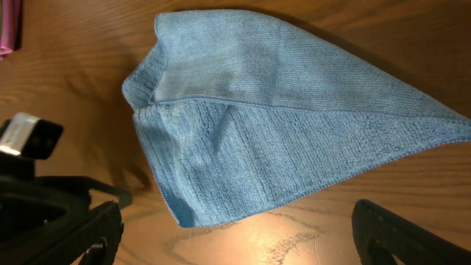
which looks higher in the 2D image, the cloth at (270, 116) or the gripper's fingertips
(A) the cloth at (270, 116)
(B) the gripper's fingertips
(A)

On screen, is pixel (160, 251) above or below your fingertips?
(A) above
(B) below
(B)

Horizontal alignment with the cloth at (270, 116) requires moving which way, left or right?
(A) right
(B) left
(A)

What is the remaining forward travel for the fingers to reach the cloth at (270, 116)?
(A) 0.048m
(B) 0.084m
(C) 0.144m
(C)

